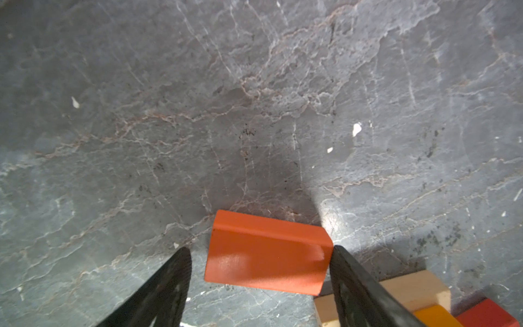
[request] Which sideways nudge to the red block at pixel (476, 318) is the risky one with the orange bar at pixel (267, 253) nearby, left or right from the camera's view?
[A] right
[B] left
[reply] [B]
[request] If you crop this photo a little at a time from the bottom edge, which of the red block at pixel (476, 318) or the orange bar gets cut off first?
[A] the orange bar
[B] the red block
[reply] [B]
[request] If you cropped inward from the left edge of this photo, which would be cut off first, the red block at pixel (476, 318) or the orange bar?
[A] the red block
[B] the orange bar
[reply] [B]
